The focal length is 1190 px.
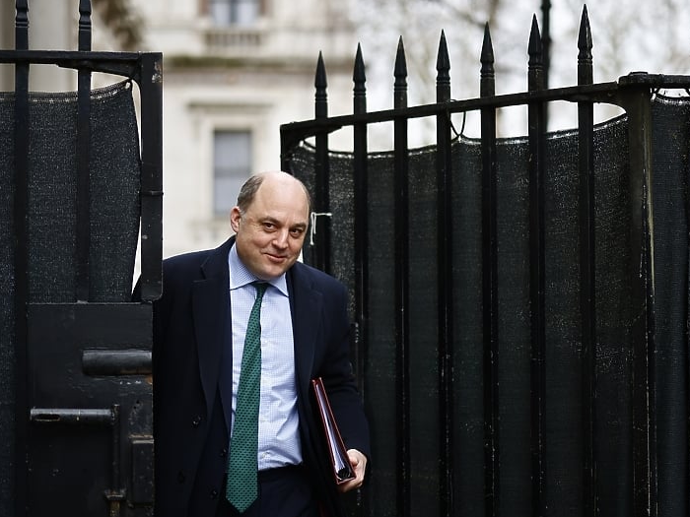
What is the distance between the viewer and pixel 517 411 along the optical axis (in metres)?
4.79

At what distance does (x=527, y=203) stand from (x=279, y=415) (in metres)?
1.35

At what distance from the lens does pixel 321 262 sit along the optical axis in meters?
5.52

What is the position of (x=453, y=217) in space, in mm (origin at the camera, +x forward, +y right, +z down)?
(4994, 458, -174)

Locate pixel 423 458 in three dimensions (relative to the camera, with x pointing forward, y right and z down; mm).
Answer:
(5107, 337, 860)

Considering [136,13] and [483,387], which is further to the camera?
[136,13]

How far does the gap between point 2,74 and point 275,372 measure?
4569mm

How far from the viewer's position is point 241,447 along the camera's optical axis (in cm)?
414

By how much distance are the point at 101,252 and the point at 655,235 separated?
1953mm

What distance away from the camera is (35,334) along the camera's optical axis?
153 inches

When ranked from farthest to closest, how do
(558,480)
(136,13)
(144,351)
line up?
1. (136,13)
2. (558,480)
3. (144,351)

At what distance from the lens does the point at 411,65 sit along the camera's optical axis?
84.3ft

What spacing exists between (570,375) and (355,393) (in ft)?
2.76

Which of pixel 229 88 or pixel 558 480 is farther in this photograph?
pixel 229 88

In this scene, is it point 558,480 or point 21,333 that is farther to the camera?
point 558,480

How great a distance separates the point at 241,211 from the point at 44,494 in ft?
3.93

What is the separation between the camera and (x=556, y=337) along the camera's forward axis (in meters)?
4.66

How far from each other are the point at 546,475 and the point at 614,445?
367 millimetres

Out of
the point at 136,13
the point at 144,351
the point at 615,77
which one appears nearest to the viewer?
the point at 144,351

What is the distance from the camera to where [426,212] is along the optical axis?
514cm

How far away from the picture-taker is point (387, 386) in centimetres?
527

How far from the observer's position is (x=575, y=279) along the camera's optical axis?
460cm

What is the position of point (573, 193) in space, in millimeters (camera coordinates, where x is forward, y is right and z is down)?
(4605, 884, -252)
